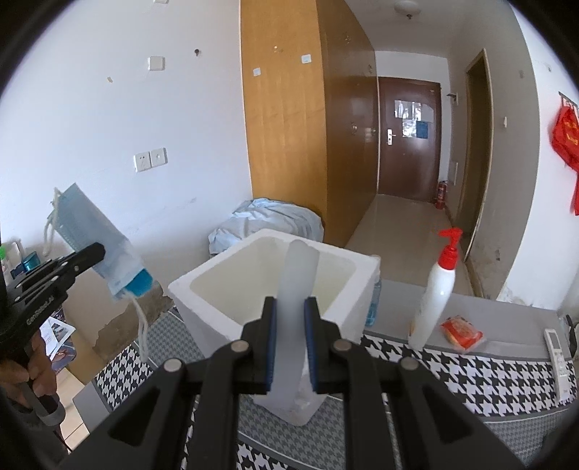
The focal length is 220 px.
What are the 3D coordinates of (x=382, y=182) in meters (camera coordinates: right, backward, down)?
(1.547, -3.380, -1.069)

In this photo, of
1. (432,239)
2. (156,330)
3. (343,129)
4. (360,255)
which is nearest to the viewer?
(360,255)

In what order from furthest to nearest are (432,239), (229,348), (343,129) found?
(432,239), (343,129), (229,348)

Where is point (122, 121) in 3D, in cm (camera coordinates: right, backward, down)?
(-75.2, -66.3, -56.1)

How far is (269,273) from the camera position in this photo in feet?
1.077

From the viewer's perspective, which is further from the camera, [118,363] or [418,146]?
[418,146]

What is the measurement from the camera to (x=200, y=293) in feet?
0.781

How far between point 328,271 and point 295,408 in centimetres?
16.7

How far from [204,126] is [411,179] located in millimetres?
3220

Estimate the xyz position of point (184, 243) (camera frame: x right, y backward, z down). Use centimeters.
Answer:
(-60.4, -117.8, -1.6)

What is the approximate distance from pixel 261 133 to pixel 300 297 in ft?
4.833

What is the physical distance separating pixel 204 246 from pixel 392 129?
10.631 ft

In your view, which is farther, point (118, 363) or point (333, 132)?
point (333, 132)

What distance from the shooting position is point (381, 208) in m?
2.920

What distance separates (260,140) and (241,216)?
541 mm

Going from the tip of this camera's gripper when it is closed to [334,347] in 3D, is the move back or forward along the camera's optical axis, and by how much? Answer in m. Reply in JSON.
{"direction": "back", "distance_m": 0.056}

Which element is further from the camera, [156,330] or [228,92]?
[228,92]

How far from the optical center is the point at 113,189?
2.419ft

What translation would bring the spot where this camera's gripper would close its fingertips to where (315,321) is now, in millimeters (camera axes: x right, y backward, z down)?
(10, 37, -4)

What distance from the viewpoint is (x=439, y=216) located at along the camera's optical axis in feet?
8.612

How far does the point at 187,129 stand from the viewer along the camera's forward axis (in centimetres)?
99.9

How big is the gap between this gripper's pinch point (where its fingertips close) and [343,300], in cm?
8.0

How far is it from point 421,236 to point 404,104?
7.070ft

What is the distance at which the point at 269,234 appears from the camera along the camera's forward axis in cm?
31.8

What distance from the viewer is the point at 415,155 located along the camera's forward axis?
9.488ft

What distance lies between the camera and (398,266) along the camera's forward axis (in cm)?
173.1

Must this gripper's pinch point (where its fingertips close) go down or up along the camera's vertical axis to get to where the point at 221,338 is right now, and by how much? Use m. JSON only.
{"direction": "down", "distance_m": 0.040}
